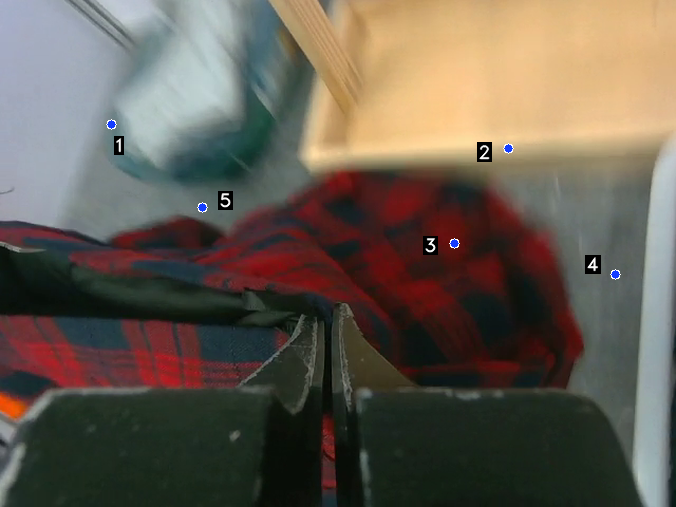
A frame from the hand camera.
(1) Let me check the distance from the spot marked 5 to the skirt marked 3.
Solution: Roughly 34.9 centimetres.
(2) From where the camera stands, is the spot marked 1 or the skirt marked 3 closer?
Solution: The skirt marked 3.
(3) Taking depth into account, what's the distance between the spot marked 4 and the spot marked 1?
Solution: Roughly 62.3 centimetres.
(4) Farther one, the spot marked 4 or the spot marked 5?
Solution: The spot marked 5.
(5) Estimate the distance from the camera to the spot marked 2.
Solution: Roughly 36.0 centimetres.
